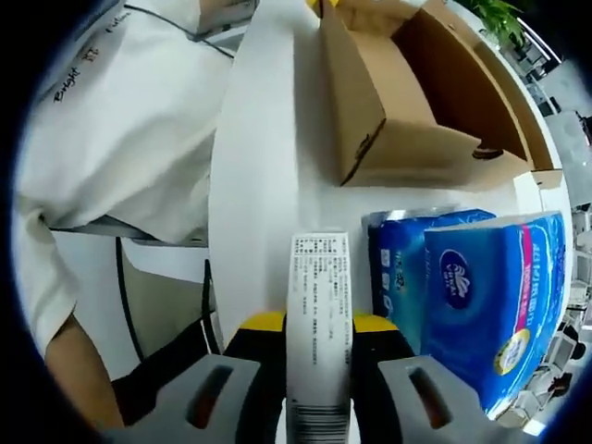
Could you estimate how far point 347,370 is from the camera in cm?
6.3

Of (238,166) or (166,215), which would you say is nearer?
(238,166)

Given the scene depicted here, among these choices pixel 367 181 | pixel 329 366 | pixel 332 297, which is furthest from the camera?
pixel 367 181

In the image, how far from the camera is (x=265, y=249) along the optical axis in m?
0.149

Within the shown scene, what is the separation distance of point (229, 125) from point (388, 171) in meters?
0.151

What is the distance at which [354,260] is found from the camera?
0.151 meters

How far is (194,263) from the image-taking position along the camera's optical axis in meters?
0.225

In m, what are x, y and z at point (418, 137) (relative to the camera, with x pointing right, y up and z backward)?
(0.050, 0.042, -0.075)

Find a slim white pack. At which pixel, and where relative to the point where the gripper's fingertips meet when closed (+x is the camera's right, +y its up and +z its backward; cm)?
(319, 296), offset (-0.8, 2.2, 4.0)

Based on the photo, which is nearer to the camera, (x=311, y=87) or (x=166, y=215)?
(x=311, y=87)

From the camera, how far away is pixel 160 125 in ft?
0.473

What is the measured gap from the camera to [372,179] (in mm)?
138

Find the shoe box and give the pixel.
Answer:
(407, 101)

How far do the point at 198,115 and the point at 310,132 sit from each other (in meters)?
0.140

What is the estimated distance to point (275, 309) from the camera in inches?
5.68

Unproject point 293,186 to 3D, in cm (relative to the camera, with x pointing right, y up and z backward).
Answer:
(-1.5, 3.2, -15.6)

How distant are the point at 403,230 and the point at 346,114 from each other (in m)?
0.091

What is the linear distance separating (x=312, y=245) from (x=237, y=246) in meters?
0.075

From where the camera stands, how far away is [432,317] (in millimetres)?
71
